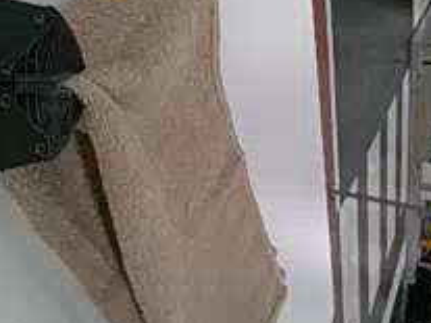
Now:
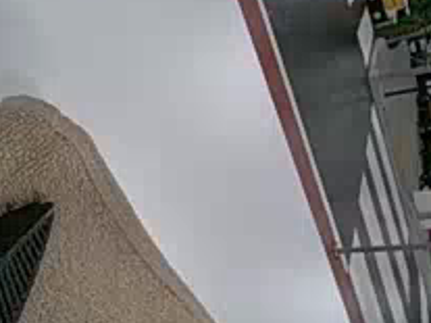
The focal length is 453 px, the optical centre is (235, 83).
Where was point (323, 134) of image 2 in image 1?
[351, 83]
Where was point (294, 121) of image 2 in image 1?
[326, 63]
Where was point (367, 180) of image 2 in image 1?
[381, 136]
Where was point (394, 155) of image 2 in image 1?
[415, 123]
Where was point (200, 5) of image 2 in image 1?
out of view
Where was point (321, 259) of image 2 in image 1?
[318, 152]
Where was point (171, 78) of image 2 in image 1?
out of view
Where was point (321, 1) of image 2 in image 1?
out of view
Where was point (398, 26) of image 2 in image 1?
out of view
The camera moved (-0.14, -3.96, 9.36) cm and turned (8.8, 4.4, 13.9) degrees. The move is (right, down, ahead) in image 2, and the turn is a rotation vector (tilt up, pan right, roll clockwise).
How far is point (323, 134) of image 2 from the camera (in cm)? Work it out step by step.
Same point in image 1: (351, 83)
Lens distortion: small
Corrected for the turn = (351, 83) rotated by (-8.8, -4.4, -13.9) degrees = (321, 128)
Shift in y = 128 - 134 = -6 px, too small to triangulate
Depth by eye: about 381.5 cm
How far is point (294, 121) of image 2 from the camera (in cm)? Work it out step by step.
Same point in image 1: (326, 63)
Lens distortion: small
Corrected for the turn = (326, 63) rotated by (-8.8, -4.4, -13.9) degrees = (292, 115)
Shift in y = 115 - 121 = -6 px, too small to triangulate
Depth by eye: about 317.3 cm
